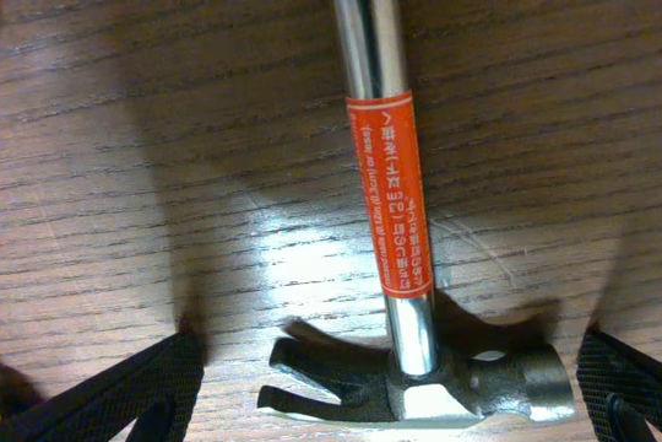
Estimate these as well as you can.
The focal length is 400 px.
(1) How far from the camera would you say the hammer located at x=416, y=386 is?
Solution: 0.084 meters.
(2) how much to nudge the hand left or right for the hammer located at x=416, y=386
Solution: Right: 0.007 meters.
